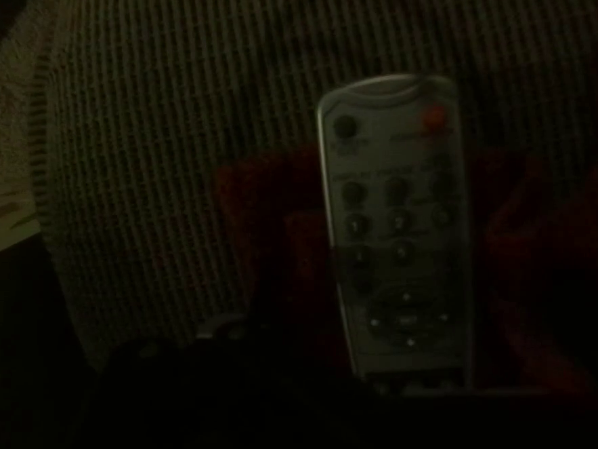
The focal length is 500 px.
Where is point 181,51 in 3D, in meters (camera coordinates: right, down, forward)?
(-0.048, -0.071, 0.206)

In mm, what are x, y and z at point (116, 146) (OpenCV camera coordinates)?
(-75, -32, 210)

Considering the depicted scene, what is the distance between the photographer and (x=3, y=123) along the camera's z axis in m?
0.86

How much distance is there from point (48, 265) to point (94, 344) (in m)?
0.09

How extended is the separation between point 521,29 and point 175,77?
13.5cm

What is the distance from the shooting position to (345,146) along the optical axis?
0.15 metres

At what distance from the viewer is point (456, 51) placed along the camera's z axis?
0.18 meters

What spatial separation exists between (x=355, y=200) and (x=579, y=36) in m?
0.11

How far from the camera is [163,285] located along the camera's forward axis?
0.21 m

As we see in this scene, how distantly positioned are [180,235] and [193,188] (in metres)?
0.02

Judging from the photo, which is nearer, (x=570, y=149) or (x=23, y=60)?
(x=570, y=149)

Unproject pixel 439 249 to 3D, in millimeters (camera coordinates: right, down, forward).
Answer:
(42, 8, 146)

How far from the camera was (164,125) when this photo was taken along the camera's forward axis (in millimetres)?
207

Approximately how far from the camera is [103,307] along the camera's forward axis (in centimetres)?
22.7

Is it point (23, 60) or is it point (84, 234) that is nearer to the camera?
point (84, 234)

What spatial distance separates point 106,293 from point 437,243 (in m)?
0.15

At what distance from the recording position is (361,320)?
0.500 feet

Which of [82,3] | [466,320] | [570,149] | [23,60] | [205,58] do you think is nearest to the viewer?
[466,320]

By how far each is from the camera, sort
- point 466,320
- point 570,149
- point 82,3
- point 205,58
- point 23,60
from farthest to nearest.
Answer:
1. point 23,60
2. point 82,3
3. point 205,58
4. point 570,149
5. point 466,320

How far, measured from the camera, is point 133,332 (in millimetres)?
223

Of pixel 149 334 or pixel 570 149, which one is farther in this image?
pixel 149 334

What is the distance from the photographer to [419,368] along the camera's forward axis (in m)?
0.15

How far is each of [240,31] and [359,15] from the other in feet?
0.16
